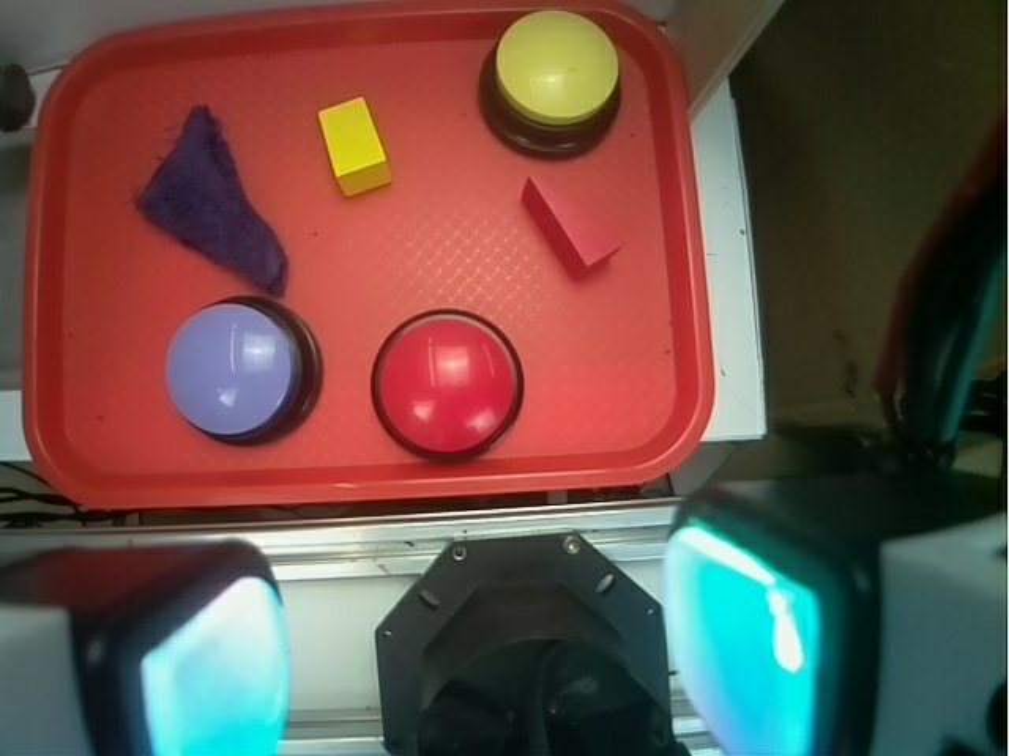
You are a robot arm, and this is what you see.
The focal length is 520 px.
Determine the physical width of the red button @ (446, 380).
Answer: 8.5 centimeters
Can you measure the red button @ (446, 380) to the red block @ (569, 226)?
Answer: 11.3 centimeters
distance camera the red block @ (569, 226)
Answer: 29.5 centimeters
